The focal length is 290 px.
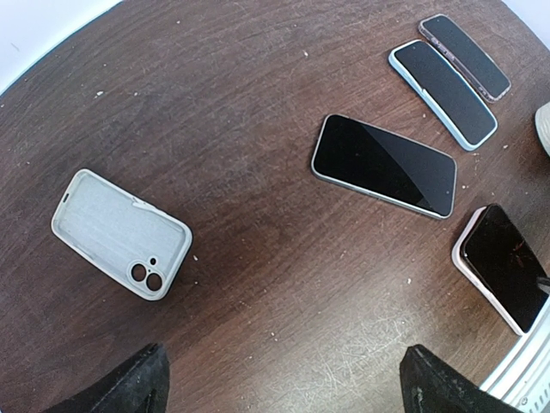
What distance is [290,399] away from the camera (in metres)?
0.221

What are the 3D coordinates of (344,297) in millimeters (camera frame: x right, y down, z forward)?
(54, 71, 242)

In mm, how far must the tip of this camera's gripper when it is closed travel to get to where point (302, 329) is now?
150

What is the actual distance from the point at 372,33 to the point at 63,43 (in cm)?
45.7

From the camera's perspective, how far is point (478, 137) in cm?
27.2

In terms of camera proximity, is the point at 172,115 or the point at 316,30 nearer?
the point at 172,115

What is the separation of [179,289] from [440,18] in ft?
1.601

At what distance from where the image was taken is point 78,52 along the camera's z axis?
0.979 feet

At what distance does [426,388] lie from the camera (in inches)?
2.87

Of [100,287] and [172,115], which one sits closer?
[100,287]

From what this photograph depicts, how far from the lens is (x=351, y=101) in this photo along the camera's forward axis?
0.935ft

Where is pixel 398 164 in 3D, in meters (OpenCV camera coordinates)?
(0.112, -0.049, 0.263)

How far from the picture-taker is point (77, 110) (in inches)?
10.87

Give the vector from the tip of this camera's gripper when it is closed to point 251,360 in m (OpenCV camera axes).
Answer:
(-0.028, 0.071, 0.135)

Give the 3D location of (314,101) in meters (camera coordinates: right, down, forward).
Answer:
(0.033, -0.118, 0.283)

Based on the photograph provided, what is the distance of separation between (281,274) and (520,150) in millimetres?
344

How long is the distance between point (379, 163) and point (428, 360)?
0.705 ft

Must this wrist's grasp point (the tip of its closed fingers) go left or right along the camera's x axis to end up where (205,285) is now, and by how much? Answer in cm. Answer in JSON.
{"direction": "left", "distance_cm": 6.8}

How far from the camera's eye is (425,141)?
0.914 feet

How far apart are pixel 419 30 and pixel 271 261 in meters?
0.368

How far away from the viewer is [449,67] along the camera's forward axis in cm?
29.1

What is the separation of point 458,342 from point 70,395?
0.403 metres

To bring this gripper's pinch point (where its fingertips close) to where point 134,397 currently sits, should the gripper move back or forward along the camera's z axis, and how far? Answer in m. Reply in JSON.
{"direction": "back", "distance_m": 0.025}

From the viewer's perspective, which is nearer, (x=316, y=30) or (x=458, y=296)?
(x=458, y=296)

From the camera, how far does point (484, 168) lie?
0.276 m
